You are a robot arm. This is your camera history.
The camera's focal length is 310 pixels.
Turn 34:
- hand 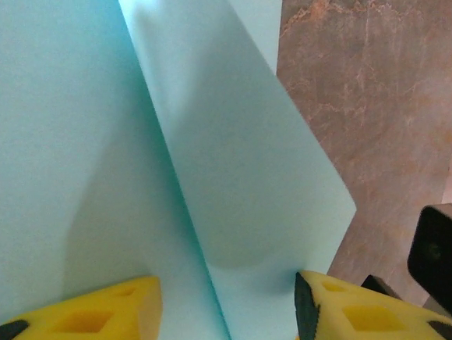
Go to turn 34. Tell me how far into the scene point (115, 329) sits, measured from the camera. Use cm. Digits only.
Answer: 6.3
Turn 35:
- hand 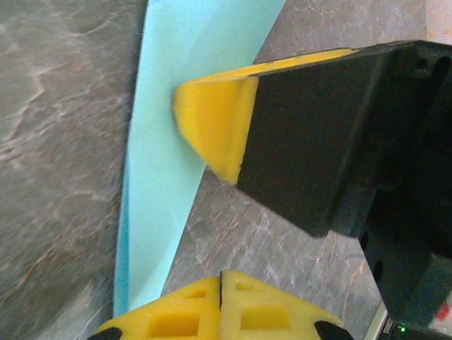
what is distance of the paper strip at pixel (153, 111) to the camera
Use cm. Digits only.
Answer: 10.9
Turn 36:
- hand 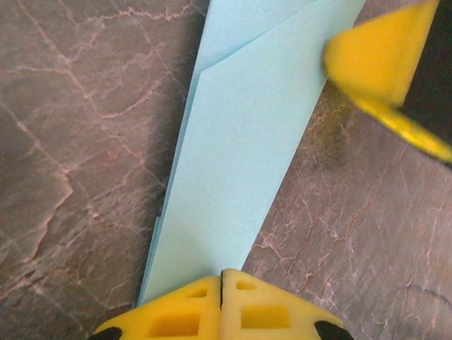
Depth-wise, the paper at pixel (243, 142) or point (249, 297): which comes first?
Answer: point (249, 297)
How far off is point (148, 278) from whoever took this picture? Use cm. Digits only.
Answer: 7.9
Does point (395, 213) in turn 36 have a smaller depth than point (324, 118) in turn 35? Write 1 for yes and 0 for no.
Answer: 0
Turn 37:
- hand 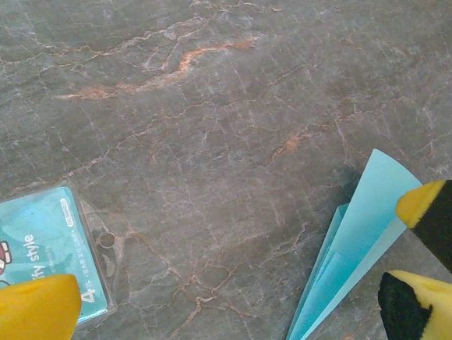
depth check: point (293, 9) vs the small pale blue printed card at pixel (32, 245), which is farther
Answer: point (293, 9)
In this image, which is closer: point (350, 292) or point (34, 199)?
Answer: point (34, 199)
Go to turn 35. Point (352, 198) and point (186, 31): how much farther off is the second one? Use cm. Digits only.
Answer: 2.0
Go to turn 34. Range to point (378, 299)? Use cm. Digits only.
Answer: 7.1
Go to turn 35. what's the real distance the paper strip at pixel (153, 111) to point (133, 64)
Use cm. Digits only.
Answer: 1.7
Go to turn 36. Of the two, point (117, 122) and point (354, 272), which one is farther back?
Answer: point (354, 272)
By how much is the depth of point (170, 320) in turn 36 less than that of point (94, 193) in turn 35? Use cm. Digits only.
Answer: 2.4
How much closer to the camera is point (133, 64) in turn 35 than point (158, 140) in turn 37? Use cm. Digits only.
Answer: 12.2
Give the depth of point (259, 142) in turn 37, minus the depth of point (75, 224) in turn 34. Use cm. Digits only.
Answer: 18.5
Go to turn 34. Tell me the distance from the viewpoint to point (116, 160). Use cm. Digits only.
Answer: 8.0
